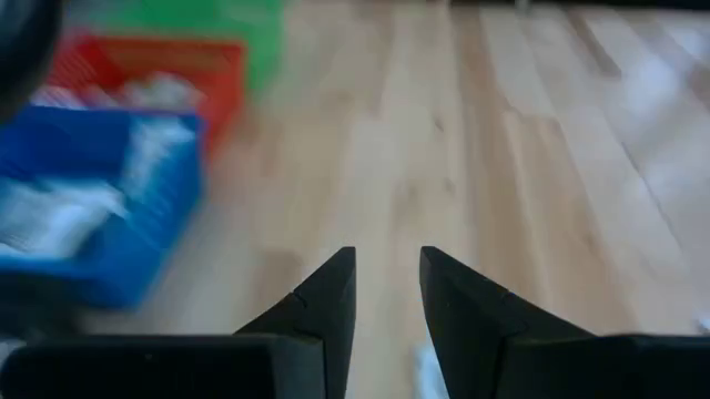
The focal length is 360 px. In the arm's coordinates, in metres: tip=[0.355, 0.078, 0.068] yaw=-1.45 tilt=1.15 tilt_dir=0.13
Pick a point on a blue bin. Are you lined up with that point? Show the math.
Blue bin: pixel (60, 143)
Spot straight below the gripper: (387, 372)
Gap right in the picture ≈ -0.213 m
Gap up in the picture ≈ 0.137 m
Picture right, in the arm's axes = (cos(yaw), sin(yaw)) = (cos(-1.45), sin(-1.45)) = (0.121, -0.993)
Picture up, in the arm's axes = (-sin(yaw), cos(yaw)) = (0.993, 0.121)
Move = gap right × picture right + gap up × picture up = -0.213 × (0.121, -0.993) + 0.137 × (0.993, 0.121) = (0.110, 0.228) m
Target = tip + move = (0.355, 0.078) + (0.110, 0.228) = (0.465, 0.306) m
Length of the move = √(0.110² + 0.228²) = 0.253 m
Lined up (within 0.02 m)? 0.253 ≥ 0.02, so no
